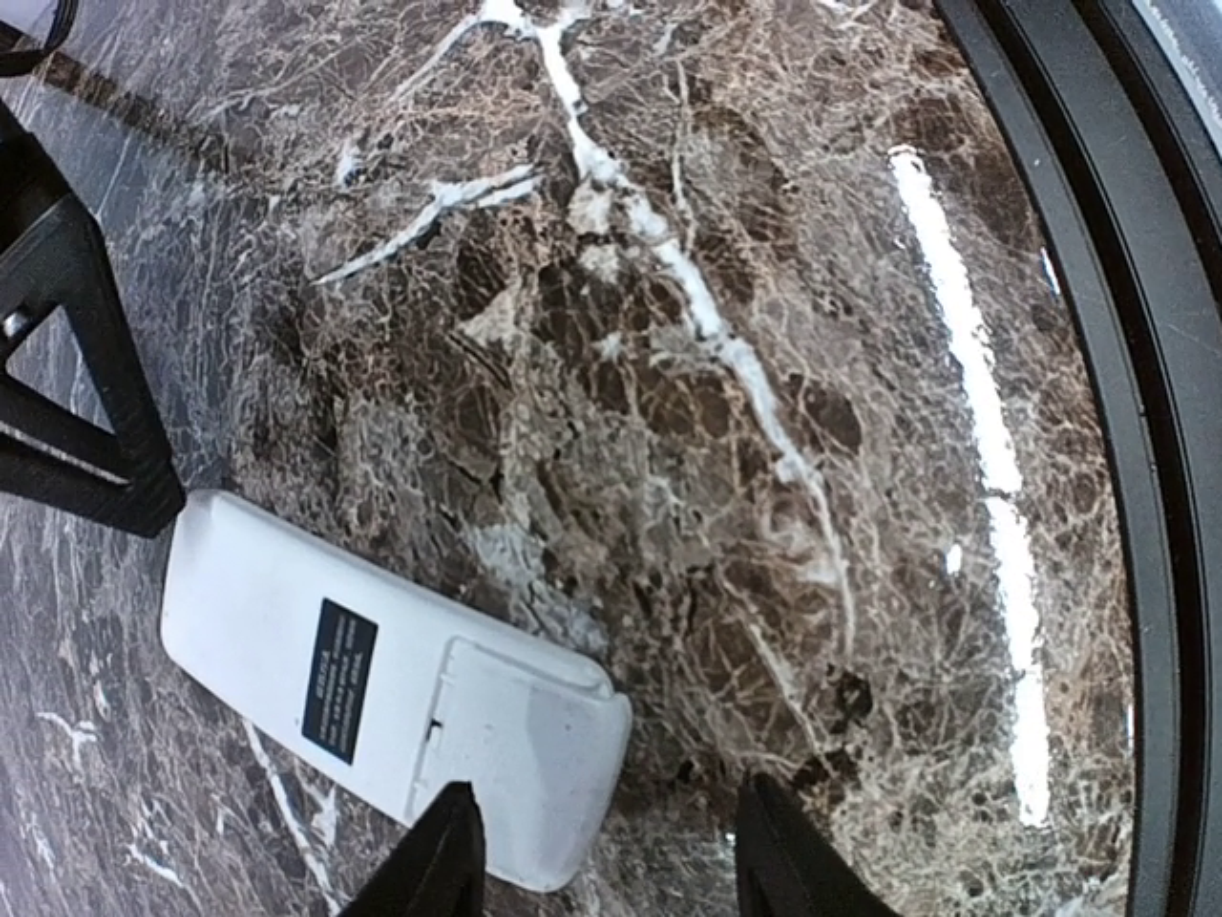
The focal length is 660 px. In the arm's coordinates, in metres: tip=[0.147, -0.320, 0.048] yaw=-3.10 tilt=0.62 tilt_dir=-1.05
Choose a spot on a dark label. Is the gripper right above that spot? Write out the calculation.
Dark label: at (346, 640)
Going straight down, the gripper lands at: (667, 738)
Gap right in the image ≈ -0.067 m
Gap up in the image ≈ 0.020 m
Image right, in the arm's axes = (cos(yaw), sin(yaw)) = (cos(-3.10), sin(-3.10)) = (-0.999, -0.042)
Image up, in the arm's axes = (-sin(yaw), cos(yaw)) = (0.042, -0.999)
Move = gap right × image right + gap up × image up = -0.067 × (-0.999, -0.042) + 0.020 × (0.042, -0.999) = (0.068, -0.017) m
Goal = tip + move = (0.147, -0.320) + (0.068, -0.017) = (0.215, -0.337) m
Length of the move = √(0.068² + (-0.017)²) = 0.070 m
Lined up (within 0.02 m)? 0.070 ≥ 0.02, so no
